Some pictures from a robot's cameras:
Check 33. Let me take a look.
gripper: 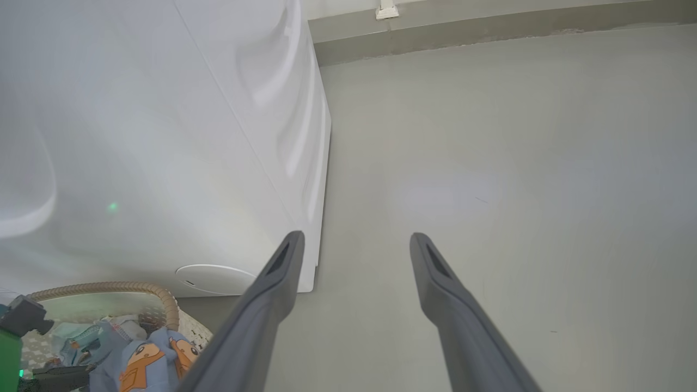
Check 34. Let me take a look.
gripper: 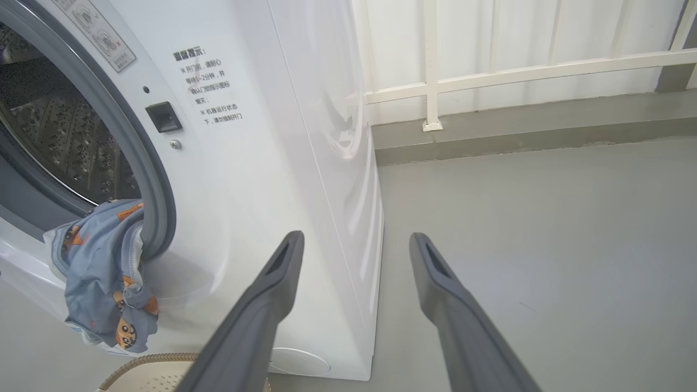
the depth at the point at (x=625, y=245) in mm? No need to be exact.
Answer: The range from the camera to the point at (x=625, y=245) is 537 mm.
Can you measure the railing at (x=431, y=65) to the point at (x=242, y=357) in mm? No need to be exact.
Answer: A string stretched from the railing at (x=431, y=65) to the point at (x=242, y=357) would measure 952 mm.
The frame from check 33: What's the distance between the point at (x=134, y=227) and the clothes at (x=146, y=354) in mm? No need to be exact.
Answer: The distance from the point at (x=134, y=227) to the clothes at (x=146, y=354) is 109 mm.
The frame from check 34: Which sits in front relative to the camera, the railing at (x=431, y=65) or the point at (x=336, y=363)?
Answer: Of the two, the railing at (x=431, y=65) and the point at (x=336, y=363), the one nearest the camera is the point at (x=336, y=363).
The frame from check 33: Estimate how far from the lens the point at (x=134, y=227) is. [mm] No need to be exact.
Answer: The distance from the camera to the point at (x=134, y=227) is 241 mm.
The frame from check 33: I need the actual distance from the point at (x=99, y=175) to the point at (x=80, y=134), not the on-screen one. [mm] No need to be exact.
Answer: The 3D distance between the point at (x=99, y=175) and the point at (x=80, y=134) comes to 40 mm.
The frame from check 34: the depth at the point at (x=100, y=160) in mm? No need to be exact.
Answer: The point at (x=100, y=160) has a depth from the camera of 491 mm.
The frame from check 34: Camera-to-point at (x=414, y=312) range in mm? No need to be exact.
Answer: The point at (x=414, y=312) appears at a camera distance of 520 mm.
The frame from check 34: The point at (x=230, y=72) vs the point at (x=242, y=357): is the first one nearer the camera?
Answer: No.
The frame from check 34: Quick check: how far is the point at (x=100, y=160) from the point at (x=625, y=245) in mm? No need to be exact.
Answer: Straight-line distance, the point at (x=100, y=160) to the point at (x=625, y=245): 1060 mm.
